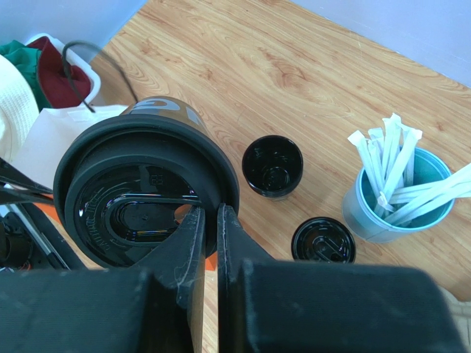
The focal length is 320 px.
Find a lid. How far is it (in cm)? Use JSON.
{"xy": [324, 243], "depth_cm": 46.3}
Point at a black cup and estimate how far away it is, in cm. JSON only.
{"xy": [271, 158], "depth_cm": 52.6}
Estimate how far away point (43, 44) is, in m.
0.630
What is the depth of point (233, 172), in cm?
14.9
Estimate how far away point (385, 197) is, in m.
0.414
